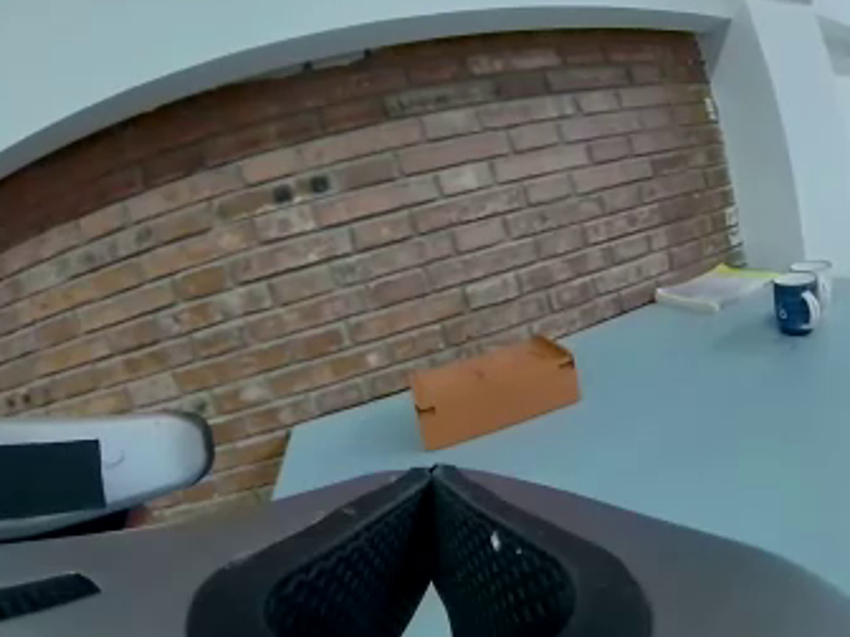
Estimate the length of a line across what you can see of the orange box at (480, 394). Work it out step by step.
Actual span ≈ 24.2 cm
Edges: (416, 414), (576, 366)
Span in pixels = √((576 − 416)² + (414 − 366)²) = 167 px
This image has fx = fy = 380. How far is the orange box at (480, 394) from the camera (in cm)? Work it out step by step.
Distance = focal length × actual span ÷ span in pixels = 380 × 24.2 ÷ 167 = 55.1 cm
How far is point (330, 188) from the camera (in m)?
0.704
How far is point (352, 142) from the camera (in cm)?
70.5
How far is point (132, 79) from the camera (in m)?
0.487
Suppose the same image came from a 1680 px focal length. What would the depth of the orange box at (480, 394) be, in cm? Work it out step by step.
Distance = focal length × actual span ÷ span in pixels = 1680 × 24.2 ÷ 167 = 243.4 cm
